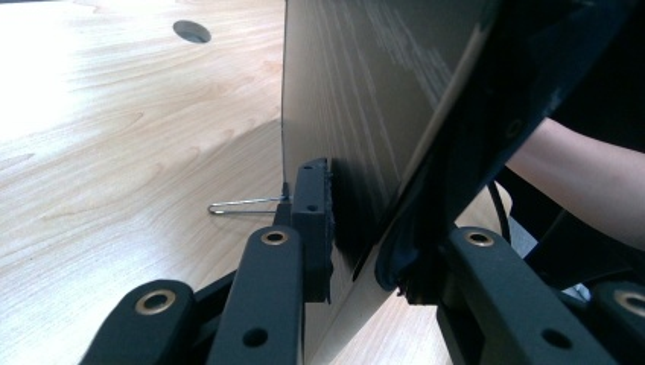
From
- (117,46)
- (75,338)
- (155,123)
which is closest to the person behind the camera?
(75,338)

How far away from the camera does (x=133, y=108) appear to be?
33.3cm

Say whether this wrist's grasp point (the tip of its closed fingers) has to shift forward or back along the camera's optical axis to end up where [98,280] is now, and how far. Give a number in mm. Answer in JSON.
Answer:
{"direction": "forward", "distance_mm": 123}

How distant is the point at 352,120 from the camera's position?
9.3 centimetres

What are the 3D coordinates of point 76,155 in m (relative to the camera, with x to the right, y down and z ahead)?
(-0.210, -0.023, 0.280)

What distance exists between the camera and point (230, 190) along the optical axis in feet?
1.07

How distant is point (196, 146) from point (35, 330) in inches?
7.63

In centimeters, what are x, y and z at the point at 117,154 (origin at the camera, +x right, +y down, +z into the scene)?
(-18.5, -2.6, 29.7)

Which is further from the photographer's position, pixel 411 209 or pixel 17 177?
pixel 17 177

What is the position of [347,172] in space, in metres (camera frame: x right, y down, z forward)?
(0.007, -0.003, 0.097)

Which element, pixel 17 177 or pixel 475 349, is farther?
pixel 17 177

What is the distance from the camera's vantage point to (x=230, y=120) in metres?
0.38

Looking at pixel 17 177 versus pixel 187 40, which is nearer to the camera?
pixel 17 177

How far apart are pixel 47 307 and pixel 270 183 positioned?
0.667ft

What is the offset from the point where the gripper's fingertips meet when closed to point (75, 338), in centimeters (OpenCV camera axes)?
(-16.9, 9.8, 9.9)

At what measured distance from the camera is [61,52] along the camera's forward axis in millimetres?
335

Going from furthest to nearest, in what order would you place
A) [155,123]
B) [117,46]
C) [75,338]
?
[117,46] → [155,123] → [75,338]

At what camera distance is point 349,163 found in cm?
9.6

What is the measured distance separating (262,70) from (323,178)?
40.3 centimetres

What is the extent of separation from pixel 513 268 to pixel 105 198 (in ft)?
0.98

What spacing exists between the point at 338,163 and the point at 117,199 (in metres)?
0.24

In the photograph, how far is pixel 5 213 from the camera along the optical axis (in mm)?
233

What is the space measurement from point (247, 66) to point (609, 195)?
45.4 cm

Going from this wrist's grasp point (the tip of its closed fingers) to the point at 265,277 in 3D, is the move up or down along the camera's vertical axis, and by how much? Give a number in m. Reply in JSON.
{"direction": "down", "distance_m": 0.016}

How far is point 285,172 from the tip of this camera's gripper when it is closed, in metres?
0.23

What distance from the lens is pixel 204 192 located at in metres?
0.31

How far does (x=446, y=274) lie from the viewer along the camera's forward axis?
0.08m
